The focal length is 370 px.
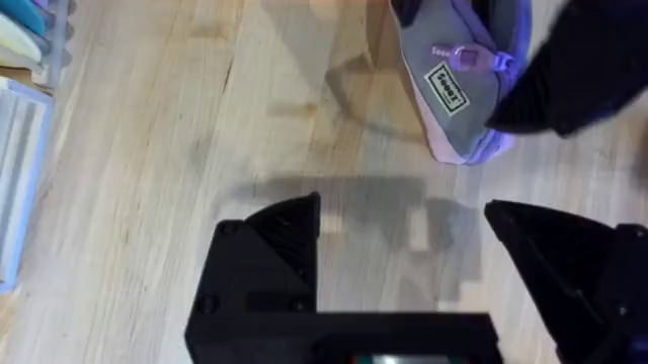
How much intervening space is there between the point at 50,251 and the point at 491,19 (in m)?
0.415

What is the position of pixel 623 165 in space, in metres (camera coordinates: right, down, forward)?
(0.273, -0.018, 0.332)

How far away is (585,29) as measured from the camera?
155 mm

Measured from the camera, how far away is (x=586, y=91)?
0.159 meters

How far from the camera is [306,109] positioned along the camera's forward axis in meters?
0.345

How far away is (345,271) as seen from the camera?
0.328 m

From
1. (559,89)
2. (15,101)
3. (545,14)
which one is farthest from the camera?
(545,14)

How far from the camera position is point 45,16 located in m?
0.338

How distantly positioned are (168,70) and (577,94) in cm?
32.8

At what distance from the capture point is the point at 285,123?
1.128 feet

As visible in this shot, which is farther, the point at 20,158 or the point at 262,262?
the point at 20,158

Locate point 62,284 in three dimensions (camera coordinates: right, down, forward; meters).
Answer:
(-0.234, 0.089, 0.333)

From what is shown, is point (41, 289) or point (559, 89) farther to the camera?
point (41, 289)

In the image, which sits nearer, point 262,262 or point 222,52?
point 262,262

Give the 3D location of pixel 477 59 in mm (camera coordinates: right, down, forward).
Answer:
(107, -87, 254)

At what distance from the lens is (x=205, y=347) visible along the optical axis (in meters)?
0.094

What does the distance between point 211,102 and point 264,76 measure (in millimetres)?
56

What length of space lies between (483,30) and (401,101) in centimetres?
10.3

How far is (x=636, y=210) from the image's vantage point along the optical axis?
0.328 meters

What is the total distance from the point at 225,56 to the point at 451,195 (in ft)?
0.815

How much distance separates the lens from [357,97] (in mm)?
345

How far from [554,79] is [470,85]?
0.359 ft

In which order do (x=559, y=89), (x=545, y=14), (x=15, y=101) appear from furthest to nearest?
(x=545, y=14) → (x=15, y=101) → (x=559, y=89)
